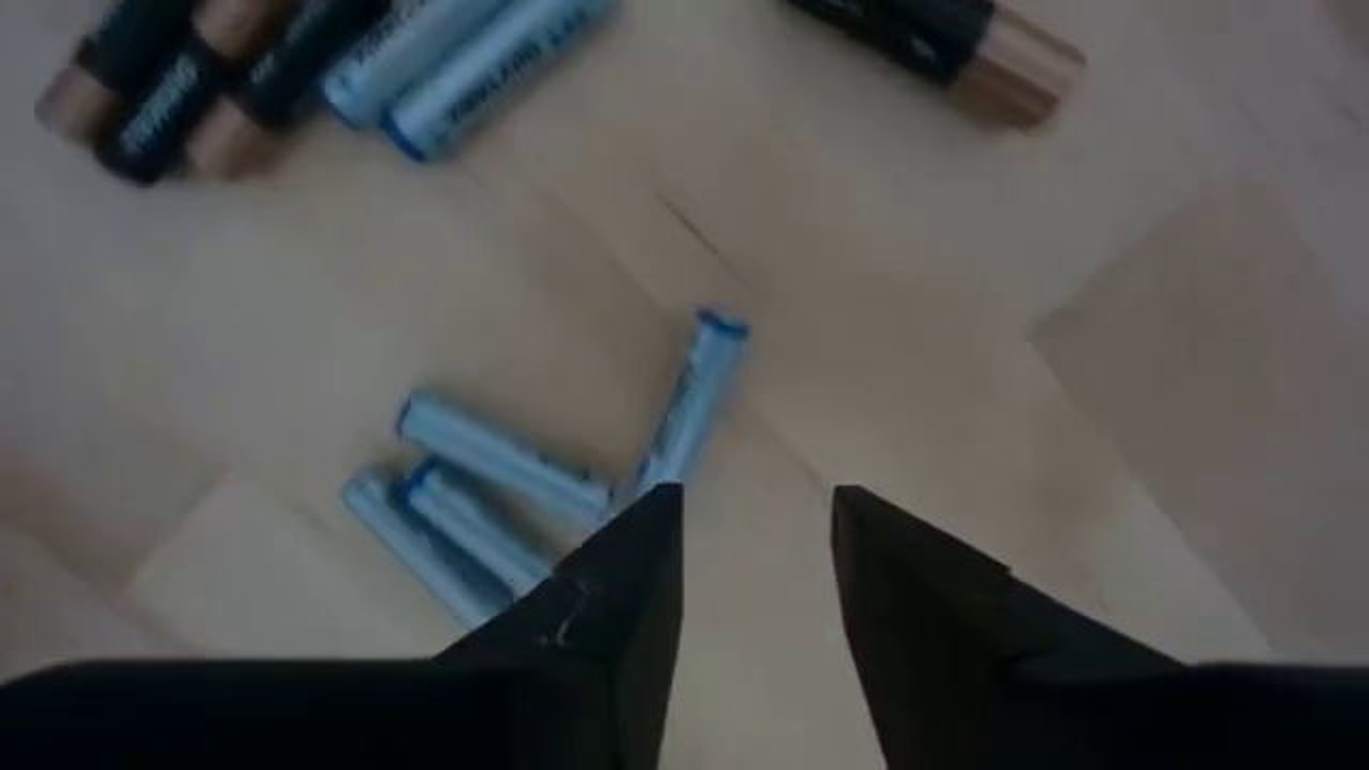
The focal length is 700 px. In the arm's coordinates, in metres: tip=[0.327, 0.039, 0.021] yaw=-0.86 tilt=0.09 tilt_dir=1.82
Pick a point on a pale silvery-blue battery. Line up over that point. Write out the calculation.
Pale silvery-blue battery: pixel (719, 332)
Going straight down, the gripper lands at: (756, 439)
Gap right in the picture ≈ -0.007 m
Gap up in the picture ≈ 0.023 m
Picture right, in the arm's axes = (cos(yaw), sin(yaw)) = (cos(-0.86), sin(-0.86)) = (0.652, -0.758)
Picture up, in the arm's axes = (-sin(yaw), cos(yaw)) = (0.758, 0.652)
Move = gap right * picture right + gap up * picture up = -0.007 * (0.652, -0.758) + 0.023 * (0.758, 0.652) = (0.013, 0.020) m
Target = tip + move = (0.327, 0.039) + (0.013, 0.020) = (0.340, 0.059) m
Distance to move = sqrt(0.013^2 + 0.020^2) = 0.024 m
Lined up to begin with (within 0.02 m)? 0.024 >= 0.02, so no
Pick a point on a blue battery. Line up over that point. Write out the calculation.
Blue battery: pixel (467, 589)
Going straight down, the gripper lands at: (756, 439)
Gap right in the picture ≈ -0.057 m
Gap up in the picture ≈ -0.030 m
Picture right, in the arm's axes = (cos(yaw), sin(yaw)) = (cos(-0.86), sin(-0.86)) = (0.652, -0.758)
Picture up, in the arm's axes = (-sin(yaw), cos(yaw)) = (0.758, 0.652)
Move = gap right * picture right + gap up * picture up = -0.057 * (0.652, -0.758) + (-0.030) * (0.758, 0.652) = (-0.060, 0.024) m
Target = tip + move = (0.327, 0.039) + (-0.060, 0.024) = (0.267, 0.063) m
Distance to move = sqrt((-0.060)^2 + 0.024^2) = 0.065 m
Lined up to begin with (within 0.02 m)? 0.065 >= 0.02, so no
